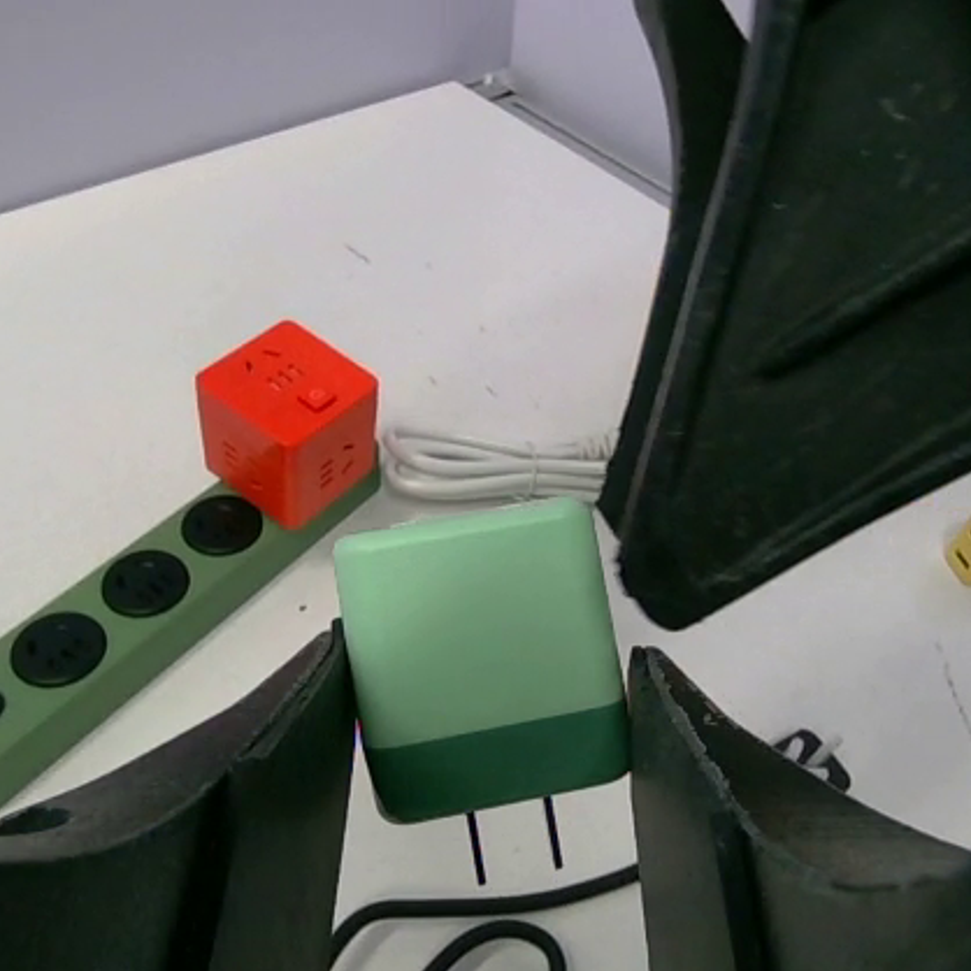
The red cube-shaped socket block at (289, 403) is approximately 8.3 centimetres in width.
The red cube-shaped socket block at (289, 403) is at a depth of 39.4 centimetres.
